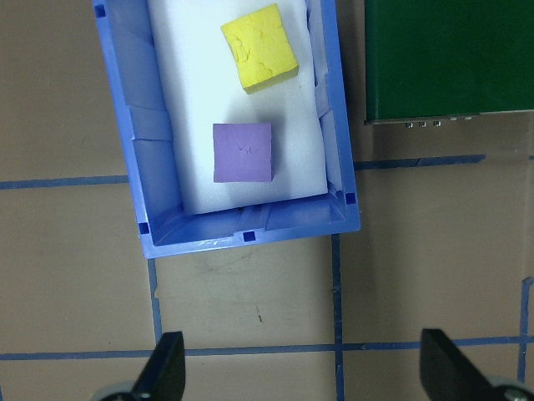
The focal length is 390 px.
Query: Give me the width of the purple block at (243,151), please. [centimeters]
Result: 5.8 cm.
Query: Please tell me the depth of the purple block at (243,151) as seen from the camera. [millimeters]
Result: 386 mm.
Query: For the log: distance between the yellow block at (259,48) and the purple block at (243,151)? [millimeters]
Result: 102 mm.
